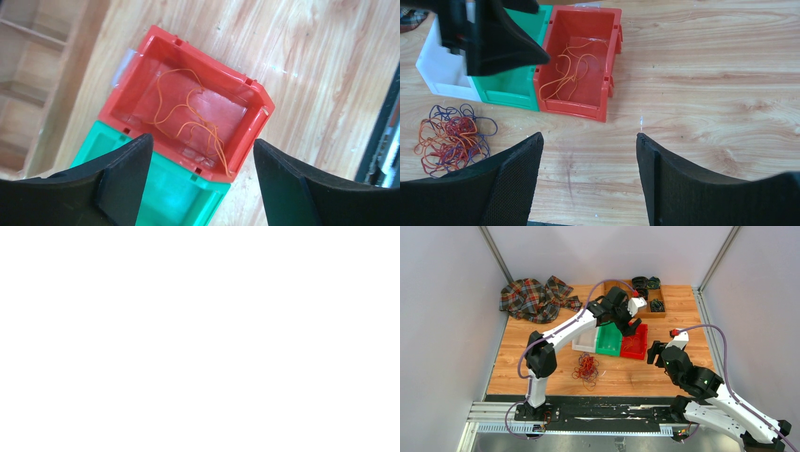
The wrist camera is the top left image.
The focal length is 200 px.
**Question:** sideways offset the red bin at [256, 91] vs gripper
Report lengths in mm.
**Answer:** 58 right

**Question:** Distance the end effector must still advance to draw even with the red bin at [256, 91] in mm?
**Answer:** 85

